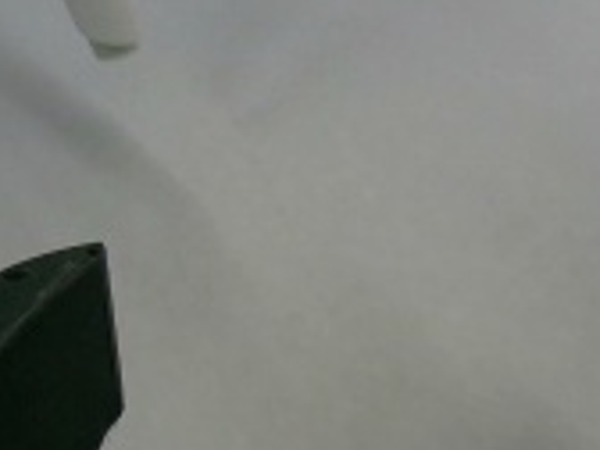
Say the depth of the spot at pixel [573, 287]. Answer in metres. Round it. 0.16m
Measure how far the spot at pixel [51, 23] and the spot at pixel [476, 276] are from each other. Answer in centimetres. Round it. 17cm
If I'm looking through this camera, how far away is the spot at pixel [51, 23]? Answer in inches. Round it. 10in
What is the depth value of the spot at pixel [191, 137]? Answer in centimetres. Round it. 22cm
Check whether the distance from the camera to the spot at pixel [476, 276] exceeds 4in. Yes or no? yes
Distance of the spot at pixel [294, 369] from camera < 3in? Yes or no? no
